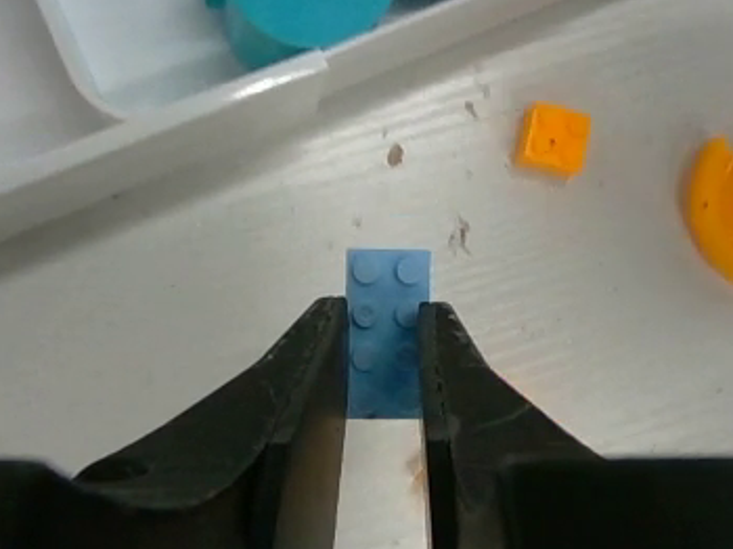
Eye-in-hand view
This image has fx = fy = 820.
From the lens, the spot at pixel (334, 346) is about 124 mm away.
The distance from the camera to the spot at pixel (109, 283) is 203 mm.
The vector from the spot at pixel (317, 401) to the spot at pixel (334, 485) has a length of 27 mm.
